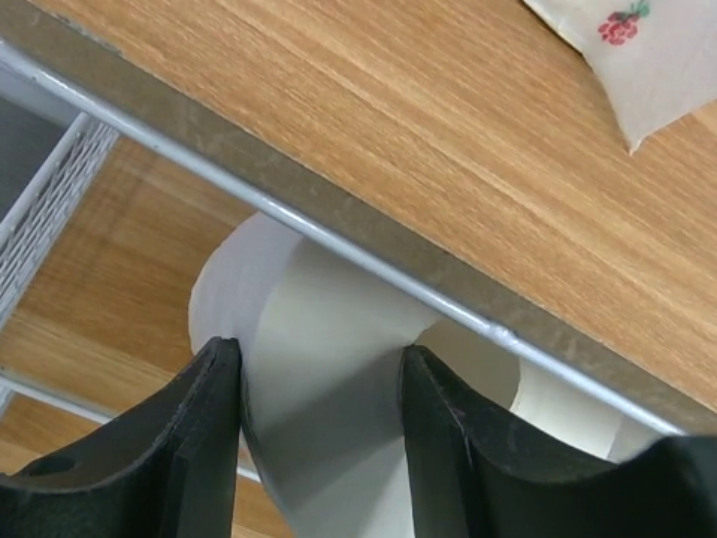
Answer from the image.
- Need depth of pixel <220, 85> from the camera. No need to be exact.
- 3 inches
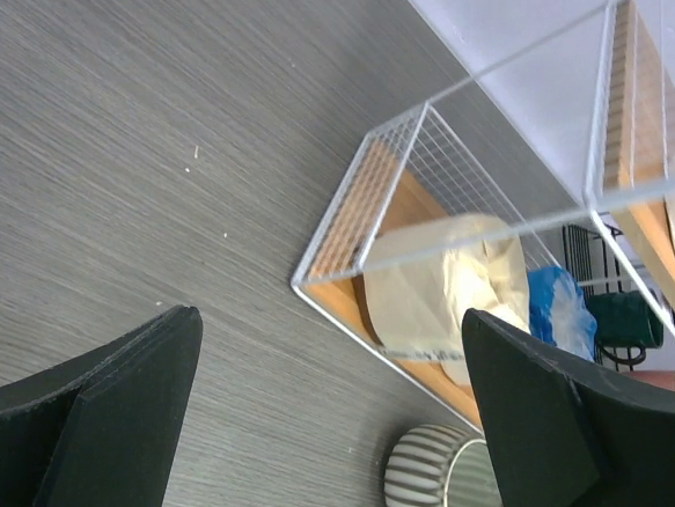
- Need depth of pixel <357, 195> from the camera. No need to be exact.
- 17 inches
